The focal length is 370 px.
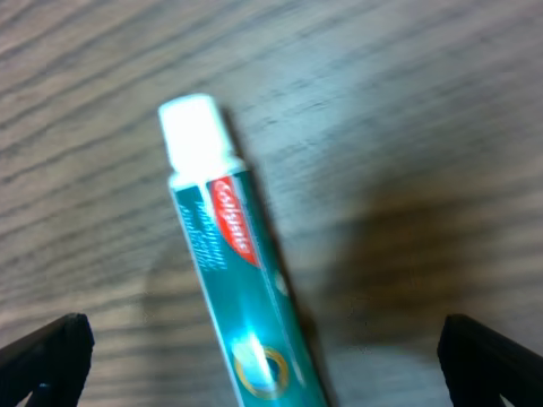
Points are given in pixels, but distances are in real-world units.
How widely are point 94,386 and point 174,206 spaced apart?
0.238ft

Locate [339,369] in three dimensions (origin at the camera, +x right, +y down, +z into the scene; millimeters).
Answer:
(21, 51, 114)

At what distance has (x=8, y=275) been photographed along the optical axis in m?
0.130

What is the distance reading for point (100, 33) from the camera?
117mm

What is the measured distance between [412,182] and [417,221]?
0.011m

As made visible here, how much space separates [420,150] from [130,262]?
0.320 ft

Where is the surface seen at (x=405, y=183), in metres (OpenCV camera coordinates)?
(0.038, -0.006, 0.106)

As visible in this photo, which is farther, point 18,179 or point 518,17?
point 18,179

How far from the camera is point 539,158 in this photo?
0.100m

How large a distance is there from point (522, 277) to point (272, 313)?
7.1 cm

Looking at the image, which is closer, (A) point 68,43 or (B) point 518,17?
(B) point 518,17

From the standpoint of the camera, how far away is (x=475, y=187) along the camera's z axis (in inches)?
4.07

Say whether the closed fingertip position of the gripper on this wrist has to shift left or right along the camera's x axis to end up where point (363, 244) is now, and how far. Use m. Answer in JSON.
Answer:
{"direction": "right", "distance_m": 0.030}

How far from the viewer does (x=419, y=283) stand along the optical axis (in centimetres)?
10.8

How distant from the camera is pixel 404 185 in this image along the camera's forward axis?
0.106m

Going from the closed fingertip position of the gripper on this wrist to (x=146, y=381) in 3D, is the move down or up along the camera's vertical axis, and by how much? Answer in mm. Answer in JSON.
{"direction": "down", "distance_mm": 27}

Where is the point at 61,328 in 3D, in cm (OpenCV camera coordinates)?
(-4.9, 2.9, 8.3)

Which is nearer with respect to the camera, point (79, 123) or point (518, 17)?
point (518, 17)

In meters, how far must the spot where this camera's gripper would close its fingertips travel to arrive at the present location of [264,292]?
0.011

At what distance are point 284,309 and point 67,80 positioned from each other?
0.102 m

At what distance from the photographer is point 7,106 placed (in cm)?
12.4

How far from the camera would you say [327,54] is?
0.106m

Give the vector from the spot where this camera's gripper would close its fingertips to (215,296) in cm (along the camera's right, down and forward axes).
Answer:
(-1.2, -0.9, 0.5)

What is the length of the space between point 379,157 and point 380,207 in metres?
0.014

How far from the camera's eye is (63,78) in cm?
12.0
